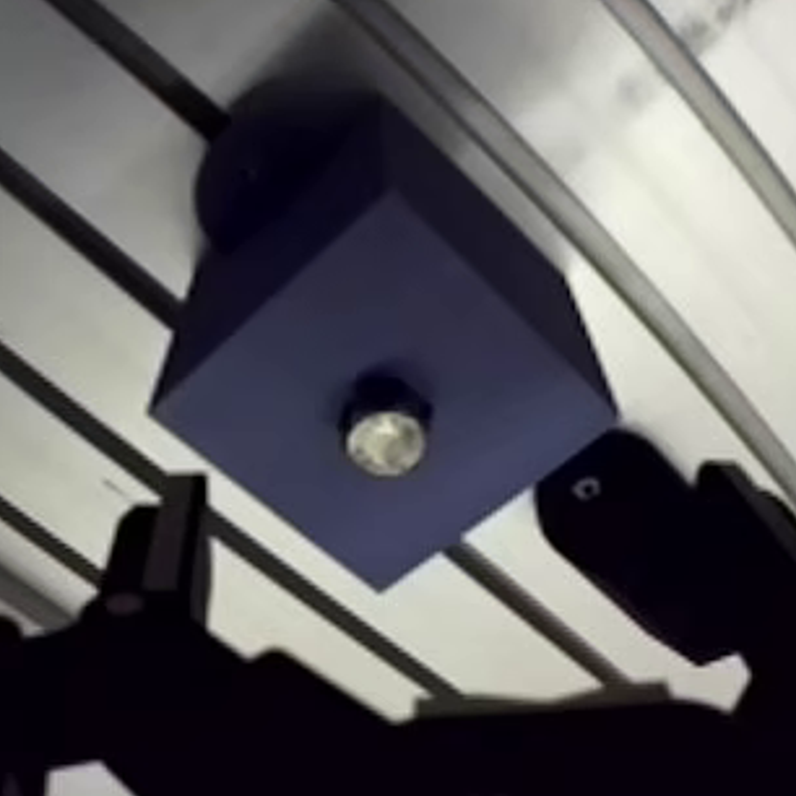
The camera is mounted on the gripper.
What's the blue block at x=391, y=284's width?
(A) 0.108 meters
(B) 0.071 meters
(A)
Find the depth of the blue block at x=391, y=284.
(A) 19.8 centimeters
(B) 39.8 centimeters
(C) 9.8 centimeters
(A)
